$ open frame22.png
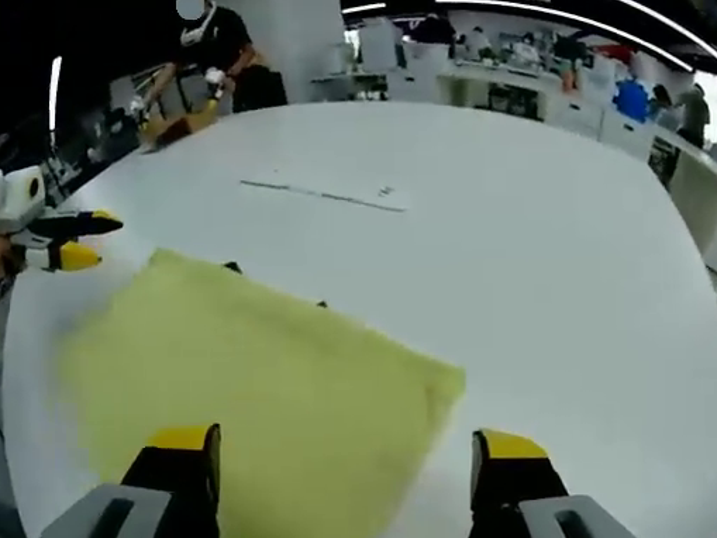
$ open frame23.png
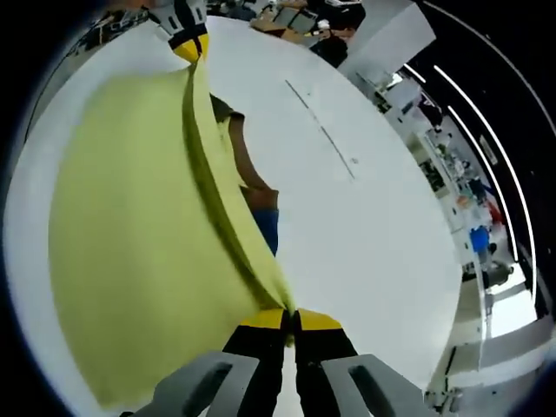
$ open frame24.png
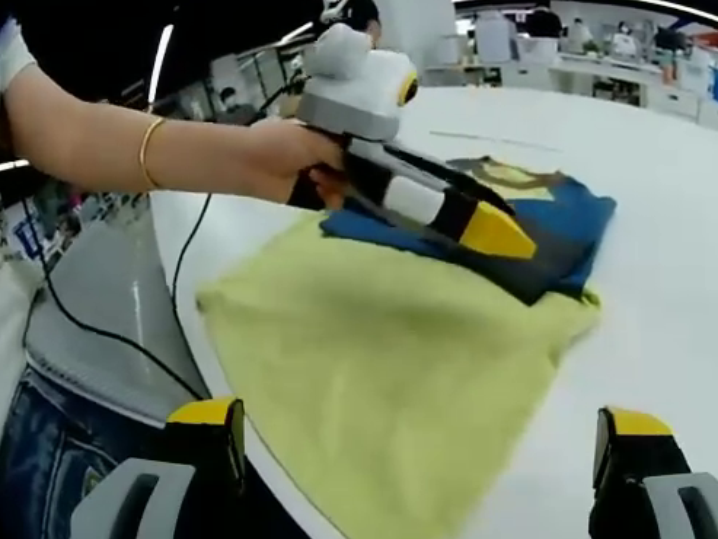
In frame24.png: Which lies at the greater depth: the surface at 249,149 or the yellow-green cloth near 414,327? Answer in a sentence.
The yellow-green cloth near 414,327 is the more distant one.
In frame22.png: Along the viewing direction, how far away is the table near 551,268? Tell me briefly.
24.2 cm.
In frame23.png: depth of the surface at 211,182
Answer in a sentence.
It's roughly 13.7 cm from the lens.
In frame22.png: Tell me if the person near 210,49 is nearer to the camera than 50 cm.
No.
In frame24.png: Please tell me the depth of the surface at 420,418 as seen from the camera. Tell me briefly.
About 17.4 cm from the camera.
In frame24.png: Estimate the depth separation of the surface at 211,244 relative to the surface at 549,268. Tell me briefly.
Around 24.0 cm deeper.
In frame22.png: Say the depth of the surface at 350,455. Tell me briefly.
Roughly 14.3 cm from the viewpoint.
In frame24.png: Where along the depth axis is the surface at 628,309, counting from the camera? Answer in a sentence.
I'd estimate 17.3 cm.
